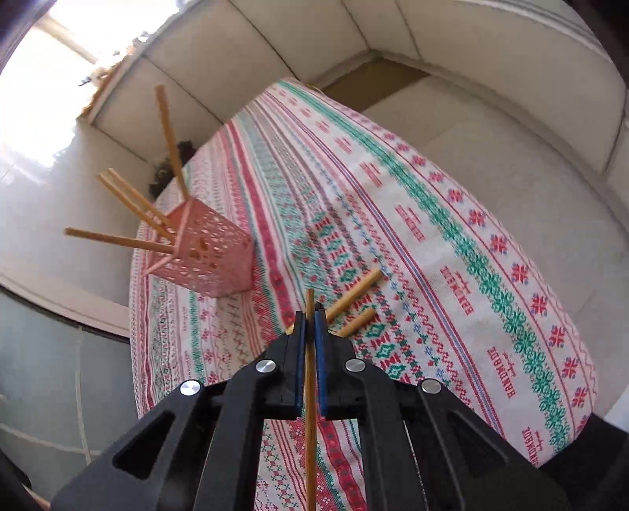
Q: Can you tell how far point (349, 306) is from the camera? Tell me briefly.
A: Roughly 175 mm.
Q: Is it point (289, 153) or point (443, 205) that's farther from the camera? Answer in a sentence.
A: I think point (289, 153).
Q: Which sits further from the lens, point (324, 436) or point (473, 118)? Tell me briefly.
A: Farther: point (473, 118)
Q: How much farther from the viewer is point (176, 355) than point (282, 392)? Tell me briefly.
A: About 196 mm further away.
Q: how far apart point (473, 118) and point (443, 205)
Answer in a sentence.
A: It's about 630 mm.
